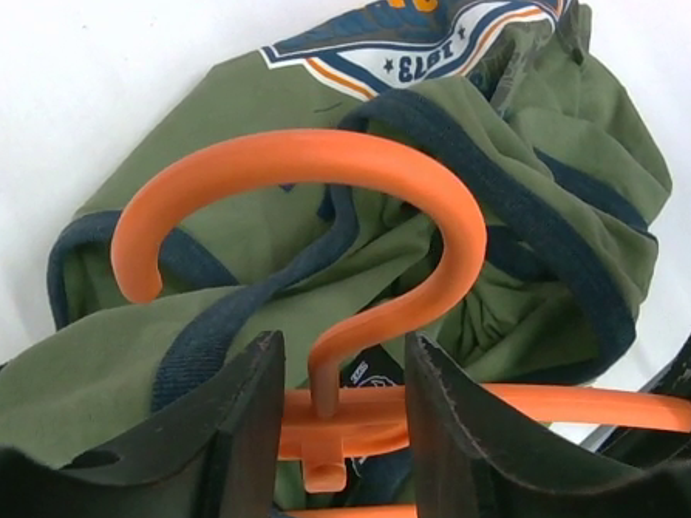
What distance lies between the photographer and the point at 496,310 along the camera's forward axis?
27.4 centimetres

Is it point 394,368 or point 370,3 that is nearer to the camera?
point 394,368

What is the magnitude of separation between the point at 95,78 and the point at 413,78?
158 millimetres

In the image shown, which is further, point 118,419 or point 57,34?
point 57,34

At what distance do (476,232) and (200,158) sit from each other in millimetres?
44

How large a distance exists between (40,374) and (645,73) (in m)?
0.42

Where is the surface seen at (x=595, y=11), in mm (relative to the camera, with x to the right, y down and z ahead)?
(172, -170, 417)

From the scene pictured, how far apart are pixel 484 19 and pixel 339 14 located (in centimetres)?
8.7

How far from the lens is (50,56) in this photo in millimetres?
277

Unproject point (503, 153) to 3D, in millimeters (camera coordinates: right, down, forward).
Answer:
(62, -42, 241)

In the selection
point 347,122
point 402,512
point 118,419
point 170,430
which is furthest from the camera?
point 347,122

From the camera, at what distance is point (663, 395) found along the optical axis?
0.18 m

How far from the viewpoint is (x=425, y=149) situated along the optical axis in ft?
0.77

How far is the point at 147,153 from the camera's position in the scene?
262 mm

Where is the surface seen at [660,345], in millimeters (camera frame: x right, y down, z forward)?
(197, 54, 376)

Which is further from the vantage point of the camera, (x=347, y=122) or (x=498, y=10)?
(x=498, y=10)

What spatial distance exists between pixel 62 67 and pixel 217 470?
0.849 ft

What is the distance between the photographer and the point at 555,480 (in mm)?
63

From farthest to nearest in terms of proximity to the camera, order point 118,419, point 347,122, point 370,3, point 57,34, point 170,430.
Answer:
point 370,3
point 57,34
point 347,122
point 118,419
point 170,430

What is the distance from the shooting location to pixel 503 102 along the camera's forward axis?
0.891 feet

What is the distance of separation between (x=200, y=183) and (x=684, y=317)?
389mm

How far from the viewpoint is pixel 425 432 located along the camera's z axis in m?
0.11

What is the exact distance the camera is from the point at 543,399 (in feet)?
0.50
